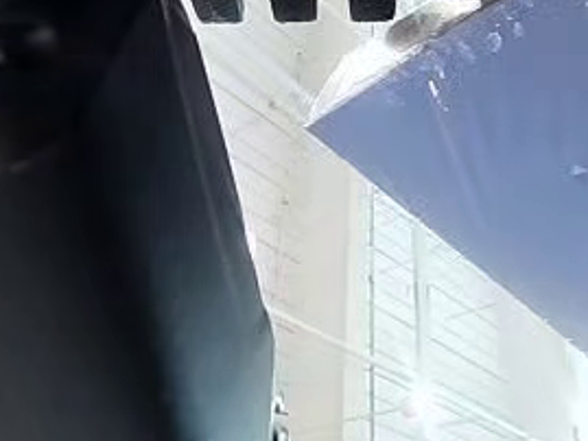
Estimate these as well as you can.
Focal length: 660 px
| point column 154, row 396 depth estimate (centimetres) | 6.0 |
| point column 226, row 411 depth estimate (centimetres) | 7.4 |
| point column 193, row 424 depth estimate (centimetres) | 6.6 |
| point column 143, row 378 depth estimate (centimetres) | 5.9 |
